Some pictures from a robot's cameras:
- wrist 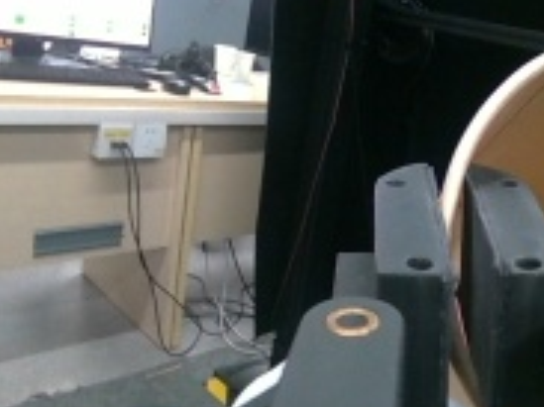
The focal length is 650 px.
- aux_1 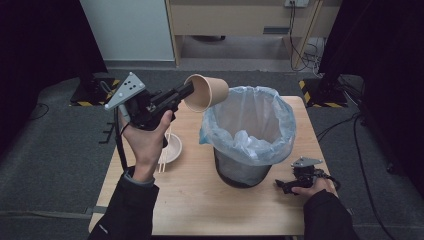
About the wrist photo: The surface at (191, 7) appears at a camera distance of 4.97 m.
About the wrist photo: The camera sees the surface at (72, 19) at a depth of 1.85 m.
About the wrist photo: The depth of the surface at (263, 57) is 2.35 m.
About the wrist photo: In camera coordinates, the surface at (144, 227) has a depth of 1.77 m.
